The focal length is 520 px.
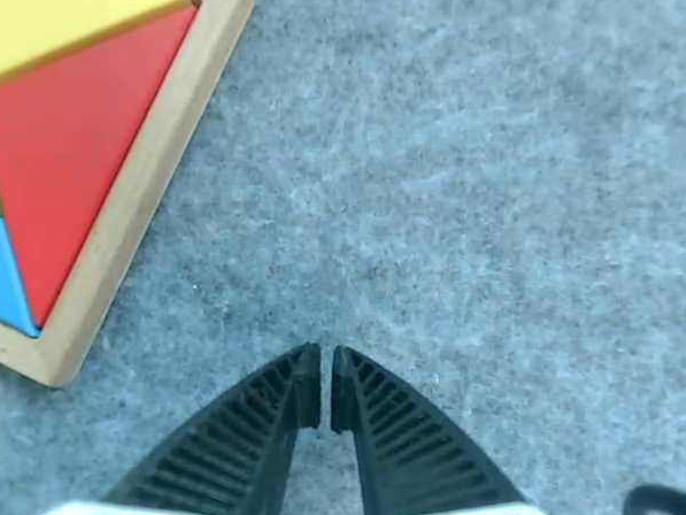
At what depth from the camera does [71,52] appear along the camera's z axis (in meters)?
0.14

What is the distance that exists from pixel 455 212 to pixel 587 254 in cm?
3.6

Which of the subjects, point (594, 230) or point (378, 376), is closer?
point (378, 376)

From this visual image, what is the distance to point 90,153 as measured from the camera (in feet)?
0.46

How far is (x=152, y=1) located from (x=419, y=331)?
11.7cm

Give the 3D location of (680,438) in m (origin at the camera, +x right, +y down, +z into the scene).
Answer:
(0.084, 0.045, 0.128)

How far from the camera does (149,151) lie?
140 mm

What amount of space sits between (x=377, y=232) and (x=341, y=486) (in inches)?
2.62

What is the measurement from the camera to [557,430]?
0.428 feet

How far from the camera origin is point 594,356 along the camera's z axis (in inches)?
5.20

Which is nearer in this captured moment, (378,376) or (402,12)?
(378,376)

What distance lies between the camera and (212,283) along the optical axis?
143 mm

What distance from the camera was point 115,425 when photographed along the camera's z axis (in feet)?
0.46

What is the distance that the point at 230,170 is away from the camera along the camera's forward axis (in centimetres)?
14.7

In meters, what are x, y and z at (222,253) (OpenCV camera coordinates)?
(-0.033, -0.001, 0.144)

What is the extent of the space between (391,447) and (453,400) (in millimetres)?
47

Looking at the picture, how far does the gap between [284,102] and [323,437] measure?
9.3 centimetres

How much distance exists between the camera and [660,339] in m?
0.13

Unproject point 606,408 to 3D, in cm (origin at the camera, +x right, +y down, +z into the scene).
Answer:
(6.7, 3.8, 13.0)

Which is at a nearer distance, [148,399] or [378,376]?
[378,376]

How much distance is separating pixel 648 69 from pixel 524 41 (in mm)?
34
